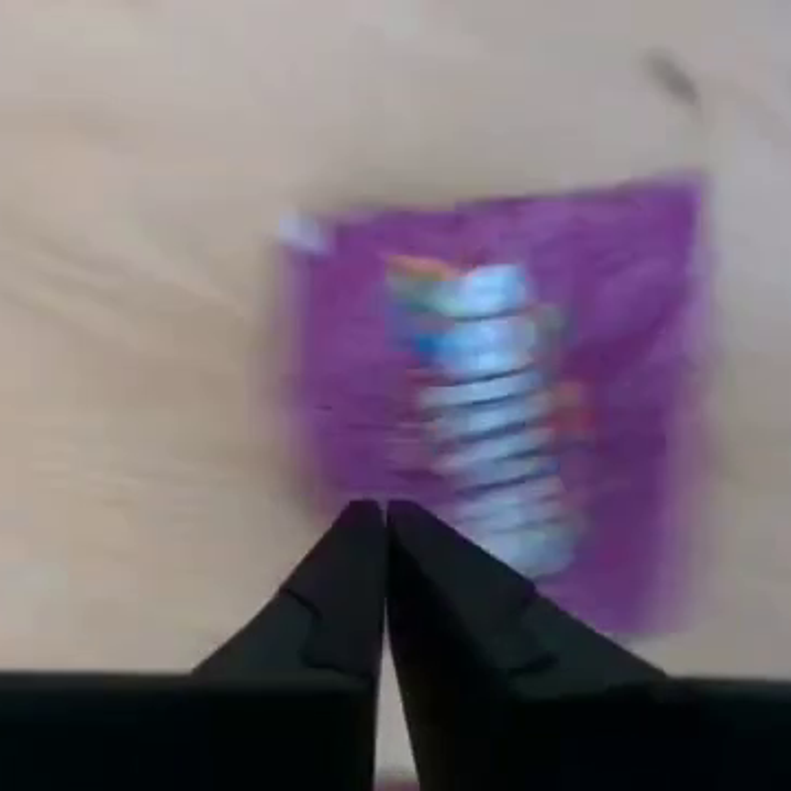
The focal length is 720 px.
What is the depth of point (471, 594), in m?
0.073
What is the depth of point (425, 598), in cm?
8.0
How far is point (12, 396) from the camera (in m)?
0.143
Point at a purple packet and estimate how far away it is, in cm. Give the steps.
Pixel: (497, 315)
Edges: (299, 433), (691, 403)
Size in pixels = √((691 - 299)² + (433 - 403)²) = 393 px
Physical size ≈ 6.9 cm
Depth = focal length · physical size / size in pixels = 720 · 6.9 / 393 = 12.6 cm
